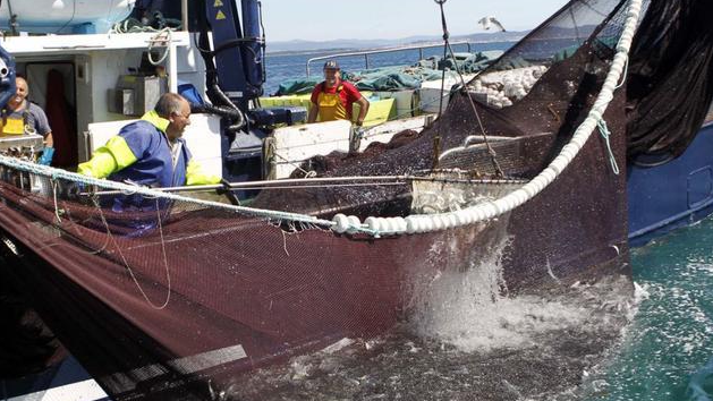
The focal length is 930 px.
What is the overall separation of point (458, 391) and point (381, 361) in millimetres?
540

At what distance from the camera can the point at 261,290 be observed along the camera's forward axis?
4.69 meters

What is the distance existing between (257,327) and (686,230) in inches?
285

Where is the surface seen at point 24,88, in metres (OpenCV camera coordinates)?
(-2.62, -0.88, 7.25)

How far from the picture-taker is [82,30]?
8223 mm

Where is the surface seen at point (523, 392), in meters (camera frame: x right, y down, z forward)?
(1.01, 1.17, 5.67)

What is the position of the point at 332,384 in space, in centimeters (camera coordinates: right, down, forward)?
(-13, 101, 506)

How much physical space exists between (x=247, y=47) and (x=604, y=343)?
15.0 feet

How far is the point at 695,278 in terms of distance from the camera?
29.4 ft

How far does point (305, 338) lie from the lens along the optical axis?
4901 mm

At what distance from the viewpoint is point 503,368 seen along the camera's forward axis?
230 inches

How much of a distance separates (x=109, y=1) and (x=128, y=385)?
189 inches

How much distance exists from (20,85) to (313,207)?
8.88 ft

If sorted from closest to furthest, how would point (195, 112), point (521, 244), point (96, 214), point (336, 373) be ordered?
point (96, 214) < point (336, 373) < point (521, 244) < point (195, 112)

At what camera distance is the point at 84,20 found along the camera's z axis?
816 centimetres

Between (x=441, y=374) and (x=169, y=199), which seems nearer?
(x=169, y=199)

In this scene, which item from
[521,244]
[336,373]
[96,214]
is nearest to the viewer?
[96,214]

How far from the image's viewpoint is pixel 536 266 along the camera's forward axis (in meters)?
6.31

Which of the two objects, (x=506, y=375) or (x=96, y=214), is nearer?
(x=96, y=214)

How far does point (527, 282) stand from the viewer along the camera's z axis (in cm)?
630

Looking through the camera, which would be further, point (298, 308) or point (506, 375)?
point (506, 375)

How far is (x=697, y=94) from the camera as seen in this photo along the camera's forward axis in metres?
7.24

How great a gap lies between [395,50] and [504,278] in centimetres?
832
